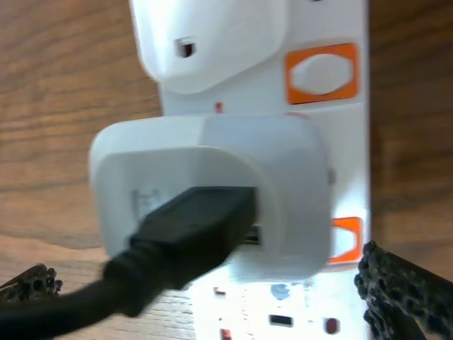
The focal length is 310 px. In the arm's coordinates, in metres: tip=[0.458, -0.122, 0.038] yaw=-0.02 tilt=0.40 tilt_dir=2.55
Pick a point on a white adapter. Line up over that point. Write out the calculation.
White adapter: pixel (158, 156)
Going straight down, the gripper lands at: (230, 224)
Gap right in the picture ≈ -0.005 m
Gap up in the picture ≈ 0.042 m
Picture right, in the arm's axes = (cos(yaw), sin(yaw)) = (cos(-0.02), sin(-0.02)) = (1.000, -0.020)
Picture up, in the arm's axes = (-sin(yaw), cos(yaw)) = (0.020, 1.000)
Move = gap right × picture right + gap up × picture up = -0.005 × (1.000, -0.020) + 0.042 × (0.020, 1.000) = (-0.004, 0.042) m
Target = tip + move = (0.458, -0.122) + (-0.004, 0.042) = (0.454, -0.080) m
Length of the move = √((-0.004)² + 0.042²) = 0.042 m
Already lined up (within 0.02 m)? 0.042 ≥ 0.02, so no
